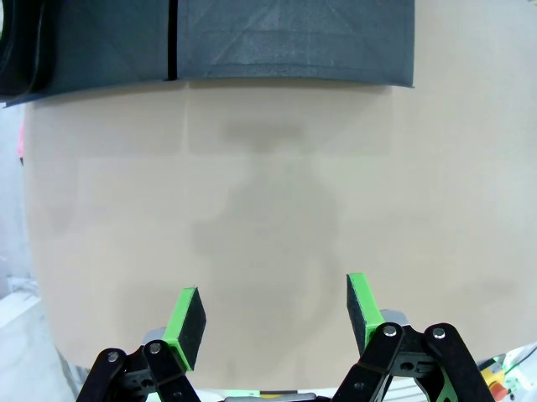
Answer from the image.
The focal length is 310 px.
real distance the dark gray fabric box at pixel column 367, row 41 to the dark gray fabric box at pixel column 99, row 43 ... 246 mm.
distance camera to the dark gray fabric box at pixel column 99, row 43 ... 226 mm.
